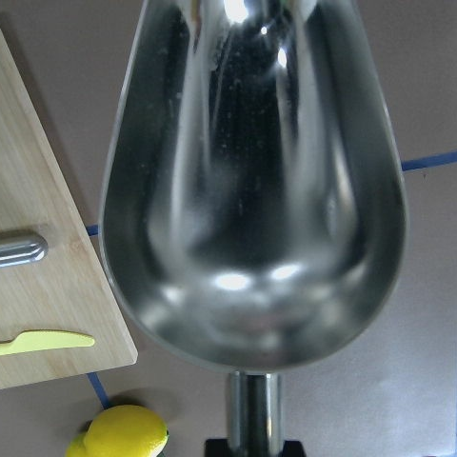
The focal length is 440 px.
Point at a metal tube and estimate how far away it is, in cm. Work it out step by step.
Pixel: (254, 421)
Endpoints: (228, 414), (281, 414)
Size in the image = 281 − 228 = 53 px
Real size ≈ 1.5 cm
Depth = focal length × real size / size in the image = 440 × 1.5 / 53 = 12.5 cm
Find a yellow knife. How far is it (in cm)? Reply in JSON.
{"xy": [31, 340], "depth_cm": 43.4}
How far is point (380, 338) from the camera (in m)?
0.460
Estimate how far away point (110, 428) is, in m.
0.468
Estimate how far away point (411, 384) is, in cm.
49.0
